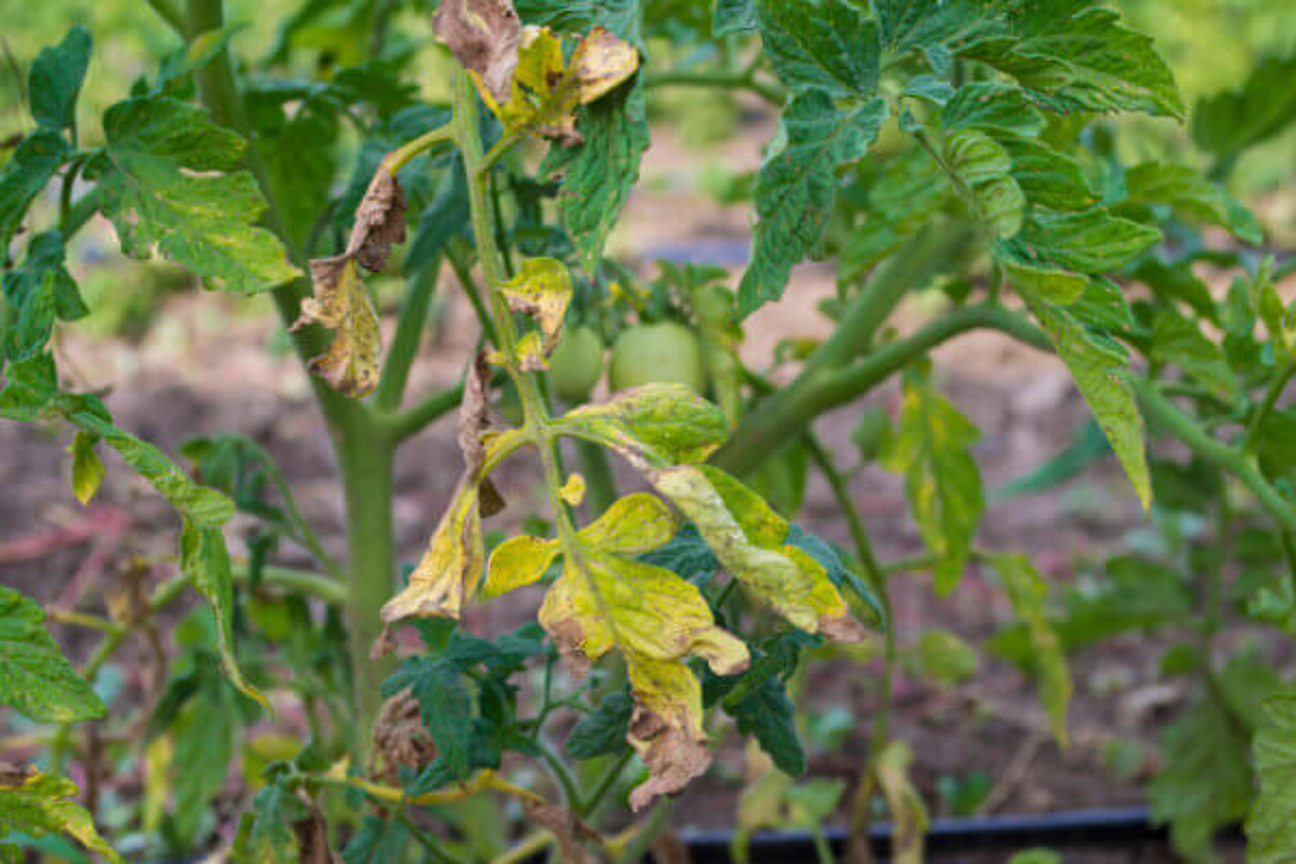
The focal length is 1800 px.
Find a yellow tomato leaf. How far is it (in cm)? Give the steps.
Pixel: (759, 549)
Endpoints: (659, 469), (858, 640)
Size in pixels = sqrt((858 - 659)^2 + (640 - 469)^2) = 262 px
Physical size: about 7.7 cm
Depth = focal length * physical size / size in pixels = 1800 * 7.7 / 262 = 52.9 cm
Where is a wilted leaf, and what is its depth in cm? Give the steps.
Pixel: (802, 186)
Endpoints: (746, 314), (856, 14)
Size in pixels = sqrt((856 - 746)^2 + (314 - 14)^2) = 320 px
Physical size: about 10.3 cm
Depth = focal length * physical size / size in pixels = 1800 * 10.3 / 320 = 57.9 cm
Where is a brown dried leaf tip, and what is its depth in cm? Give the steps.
Pixel: (353, 294)
Endpoints: (335, 387), (383, 169)
Size in pixels = sqrt((383 - 335)^2 + (387 - 169)^2) = 223 px
Physical size: about 7.2 cm
Depth = focal length * physical size / size in pixels = 1800 * 7.2 / 223 = 58.1 cm
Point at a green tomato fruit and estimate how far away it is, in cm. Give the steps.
Pixel: (657, 357)
Endpoints: (612, 357), (700, 357)
Size in pixels = 700 - 612 = 88 px
Physical size: about 3.8 cm
Depth = focal length * physical size / size in pixels = 1800 * 3.8 / 88 = 77.7 cm
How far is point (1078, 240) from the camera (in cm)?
58.1
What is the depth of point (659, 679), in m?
0.551
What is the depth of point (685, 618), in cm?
54.7
